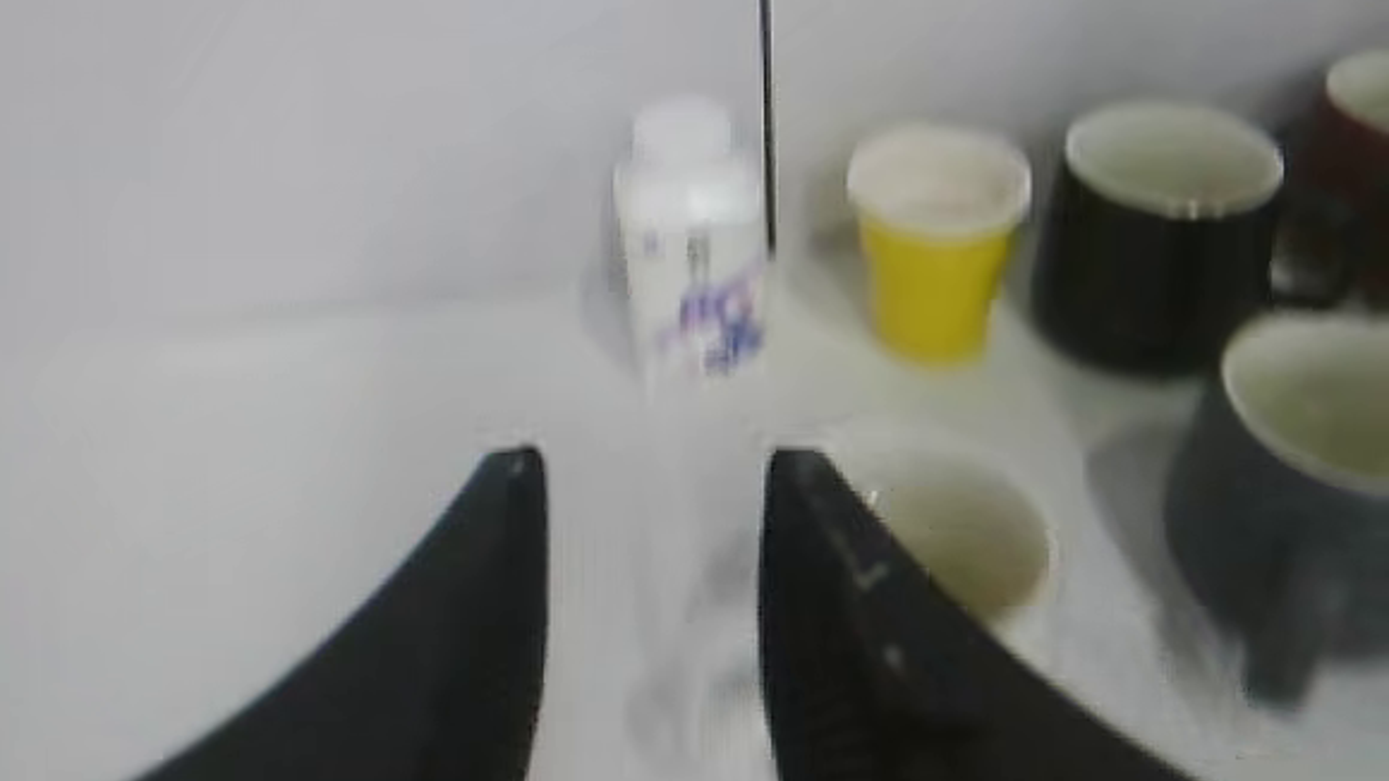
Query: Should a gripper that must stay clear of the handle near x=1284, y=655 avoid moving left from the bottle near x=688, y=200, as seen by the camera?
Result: no
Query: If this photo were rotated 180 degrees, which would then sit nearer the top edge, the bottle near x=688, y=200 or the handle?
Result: the handle
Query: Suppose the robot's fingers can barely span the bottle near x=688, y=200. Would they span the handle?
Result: yes
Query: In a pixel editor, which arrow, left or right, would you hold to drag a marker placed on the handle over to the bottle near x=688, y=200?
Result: left
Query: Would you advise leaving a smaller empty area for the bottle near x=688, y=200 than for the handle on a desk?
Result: no
